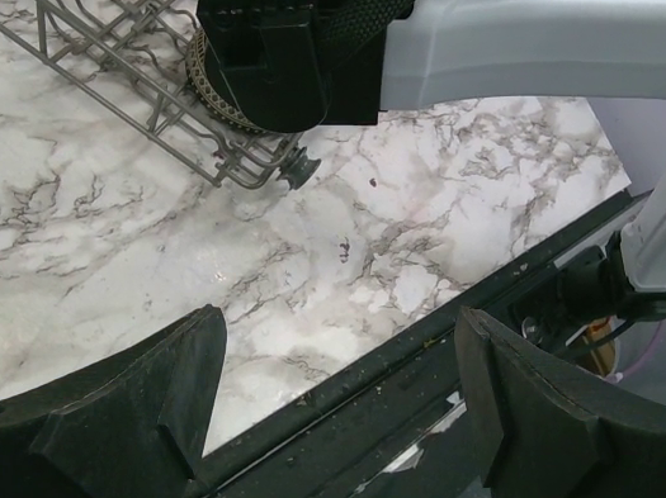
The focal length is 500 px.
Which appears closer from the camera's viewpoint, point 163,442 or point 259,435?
point 163,442

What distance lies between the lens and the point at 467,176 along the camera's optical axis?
0.562 m

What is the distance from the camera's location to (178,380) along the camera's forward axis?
0.371 feet

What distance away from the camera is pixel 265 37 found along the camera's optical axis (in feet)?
0.495

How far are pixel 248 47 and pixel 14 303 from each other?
26.5 cm

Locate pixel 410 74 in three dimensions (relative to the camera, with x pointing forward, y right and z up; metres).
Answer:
(0.183, 0.029, 0.065)

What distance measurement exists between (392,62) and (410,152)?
360mm

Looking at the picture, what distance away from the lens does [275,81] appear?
6.60 inches

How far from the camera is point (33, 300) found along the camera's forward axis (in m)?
0.334

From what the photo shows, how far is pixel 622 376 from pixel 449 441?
0.274 meters

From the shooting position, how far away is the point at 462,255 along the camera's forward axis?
52.2 centimetres

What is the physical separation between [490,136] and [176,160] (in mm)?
379

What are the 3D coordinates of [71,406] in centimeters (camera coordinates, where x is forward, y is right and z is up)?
(7.8, -4.0, -2.4)

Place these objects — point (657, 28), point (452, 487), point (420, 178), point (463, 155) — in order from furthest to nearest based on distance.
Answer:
point (463, 155), point (420, 178), point (452, 487), point (657, 28)

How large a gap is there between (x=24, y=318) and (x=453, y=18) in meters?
0.315

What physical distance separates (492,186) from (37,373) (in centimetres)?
47.9

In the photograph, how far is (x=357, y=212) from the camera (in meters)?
0.476

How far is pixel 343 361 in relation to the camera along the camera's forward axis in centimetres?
42.2

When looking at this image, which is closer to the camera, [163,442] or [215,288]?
[163,442]

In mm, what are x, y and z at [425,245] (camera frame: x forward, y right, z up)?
(502, 95, 4)

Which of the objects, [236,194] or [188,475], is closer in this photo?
[188,475]

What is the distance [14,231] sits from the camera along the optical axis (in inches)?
13.45

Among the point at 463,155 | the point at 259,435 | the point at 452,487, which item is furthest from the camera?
the point at 463,155
